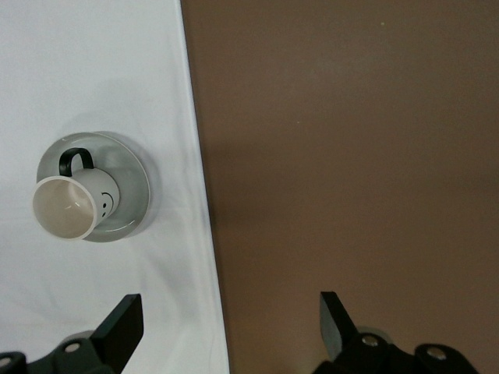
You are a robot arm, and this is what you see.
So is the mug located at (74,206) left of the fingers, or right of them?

left

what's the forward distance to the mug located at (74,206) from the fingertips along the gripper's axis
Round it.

approximately 14 in

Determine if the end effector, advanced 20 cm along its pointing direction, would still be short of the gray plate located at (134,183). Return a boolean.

true

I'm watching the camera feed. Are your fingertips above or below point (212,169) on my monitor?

below

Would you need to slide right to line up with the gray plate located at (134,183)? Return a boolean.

false

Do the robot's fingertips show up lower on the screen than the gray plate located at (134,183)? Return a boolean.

true

